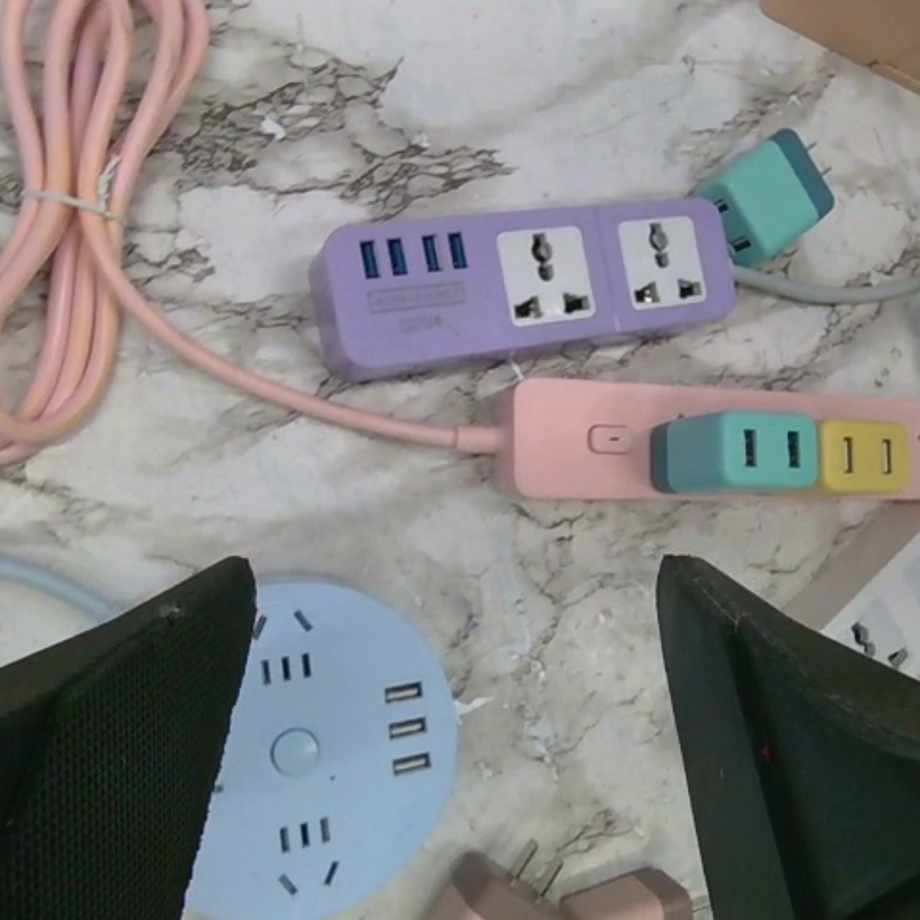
After rotating the frame by 180°, which direction from the pink plug adapter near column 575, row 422, left or right, would you look to find the white power strip?
1) left
2) right
Answer: 1
If I want a cropped picture showing the pink plug adapter without the white power strip, should I cut from the left or right side?
1) right
2) left
Answer: 1
Suppose the image is mirrored top-to-bottom; is the white power strip then positioned higher in it than the pink plug adapter?
1) yes
2) no
Answer: 1
